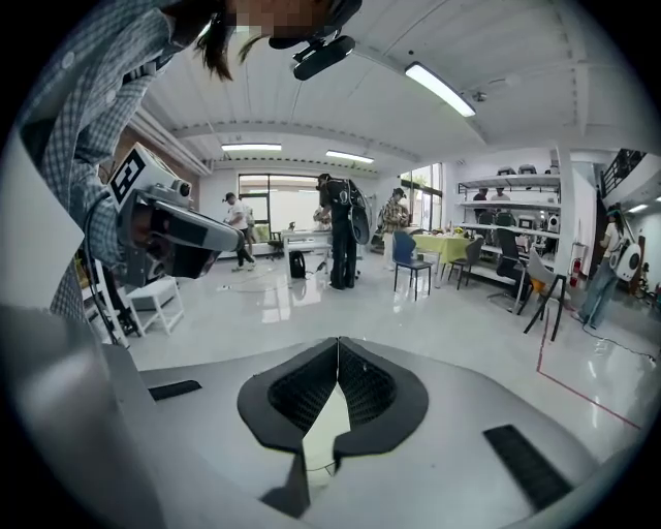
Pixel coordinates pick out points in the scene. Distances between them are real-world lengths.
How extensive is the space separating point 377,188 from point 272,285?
4739mm

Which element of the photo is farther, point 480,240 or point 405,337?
point 480,240

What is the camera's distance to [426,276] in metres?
2.62

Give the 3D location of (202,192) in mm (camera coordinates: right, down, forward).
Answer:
(-3890, -2071, 3501)

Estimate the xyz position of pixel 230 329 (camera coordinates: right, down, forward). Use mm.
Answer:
(-969, 598, 1214)

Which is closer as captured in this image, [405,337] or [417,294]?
[405,337]

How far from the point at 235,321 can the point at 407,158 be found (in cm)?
472.4

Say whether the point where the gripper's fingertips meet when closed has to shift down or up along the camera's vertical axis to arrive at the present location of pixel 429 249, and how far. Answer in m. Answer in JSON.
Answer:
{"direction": "up", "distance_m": 0.264}

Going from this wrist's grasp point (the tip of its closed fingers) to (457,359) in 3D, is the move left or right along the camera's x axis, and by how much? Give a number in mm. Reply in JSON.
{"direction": "right", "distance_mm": 852}

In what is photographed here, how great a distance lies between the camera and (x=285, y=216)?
186.81 inches

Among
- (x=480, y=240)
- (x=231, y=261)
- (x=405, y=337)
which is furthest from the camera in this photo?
(x=231, y=261)

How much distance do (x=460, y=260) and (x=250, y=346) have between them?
2.72m

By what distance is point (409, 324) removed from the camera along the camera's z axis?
1.31 m

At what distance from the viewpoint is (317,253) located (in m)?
4.70

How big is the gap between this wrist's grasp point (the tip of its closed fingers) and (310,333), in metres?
1.27

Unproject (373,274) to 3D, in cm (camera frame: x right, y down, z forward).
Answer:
(66.5, 19.1, 278.9)

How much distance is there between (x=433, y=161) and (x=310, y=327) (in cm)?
444.7

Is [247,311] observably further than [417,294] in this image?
No

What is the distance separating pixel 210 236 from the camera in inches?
5.91

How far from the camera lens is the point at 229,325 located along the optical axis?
4.099 ft

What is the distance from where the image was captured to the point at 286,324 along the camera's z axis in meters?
1.34

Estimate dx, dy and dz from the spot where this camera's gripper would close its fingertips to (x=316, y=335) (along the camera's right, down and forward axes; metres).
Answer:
(-0.159, 0.538, 1.114)

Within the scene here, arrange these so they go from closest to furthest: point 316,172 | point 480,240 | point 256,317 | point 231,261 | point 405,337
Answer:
1. point 405,337
2. point 256,317
3. point 480,240
4. point 231,261
5. point 316,172

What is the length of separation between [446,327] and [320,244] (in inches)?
73.98

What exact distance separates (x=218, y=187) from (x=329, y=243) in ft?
13.26

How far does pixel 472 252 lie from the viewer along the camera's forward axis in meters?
1.78

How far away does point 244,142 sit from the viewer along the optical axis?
267.8cm
